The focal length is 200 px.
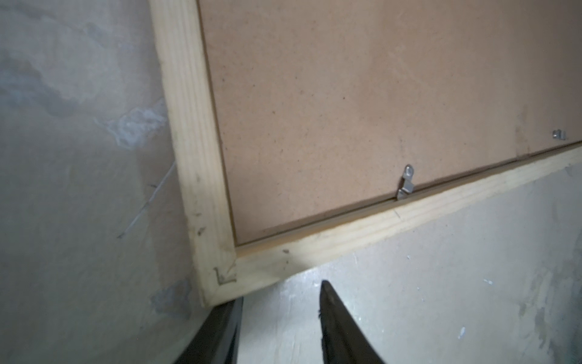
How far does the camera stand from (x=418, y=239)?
0.497 feet

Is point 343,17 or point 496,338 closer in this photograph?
point 343,17

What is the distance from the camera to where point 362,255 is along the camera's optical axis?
0.129 metres

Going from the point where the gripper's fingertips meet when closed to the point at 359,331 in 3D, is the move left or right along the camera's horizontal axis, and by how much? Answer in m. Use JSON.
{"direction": "right", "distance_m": 0.026}

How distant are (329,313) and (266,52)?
0.106 metres

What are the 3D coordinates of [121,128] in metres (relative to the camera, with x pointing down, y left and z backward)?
(-0.018, 0.063, -0.081)

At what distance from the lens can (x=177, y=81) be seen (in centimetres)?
7.1

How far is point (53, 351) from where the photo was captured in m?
0.074

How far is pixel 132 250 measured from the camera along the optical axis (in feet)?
0.273

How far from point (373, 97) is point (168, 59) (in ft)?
0.354

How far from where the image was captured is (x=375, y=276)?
0.439ft

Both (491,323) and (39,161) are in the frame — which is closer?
(39,161)

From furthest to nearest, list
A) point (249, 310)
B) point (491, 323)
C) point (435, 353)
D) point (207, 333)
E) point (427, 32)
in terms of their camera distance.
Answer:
point (491, 323) → point (435, 353) → point (427, 32) → point (249, 310) → point (207, 333)

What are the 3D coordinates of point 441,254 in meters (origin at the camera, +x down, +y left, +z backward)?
(0.058, -0.129, -0.163)

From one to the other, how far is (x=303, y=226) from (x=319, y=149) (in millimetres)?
39

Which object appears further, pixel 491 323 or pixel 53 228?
pixel 491 323

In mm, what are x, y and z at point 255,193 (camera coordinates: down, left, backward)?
(7, 12, -93)

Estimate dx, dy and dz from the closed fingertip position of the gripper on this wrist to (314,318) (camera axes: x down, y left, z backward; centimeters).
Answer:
(2.4, -2.0, -2.0)

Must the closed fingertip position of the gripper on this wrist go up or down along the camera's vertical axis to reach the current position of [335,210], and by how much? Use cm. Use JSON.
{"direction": "up", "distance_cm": 3.3}

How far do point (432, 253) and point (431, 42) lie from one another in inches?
5.72

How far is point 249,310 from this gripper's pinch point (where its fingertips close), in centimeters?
1.9

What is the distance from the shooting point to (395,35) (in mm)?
129

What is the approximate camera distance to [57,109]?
7.4 centimetres

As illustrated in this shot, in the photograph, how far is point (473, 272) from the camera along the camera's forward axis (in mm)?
181

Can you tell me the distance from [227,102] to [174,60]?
24 millimetres

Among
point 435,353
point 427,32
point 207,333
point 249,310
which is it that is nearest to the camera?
point 207,333
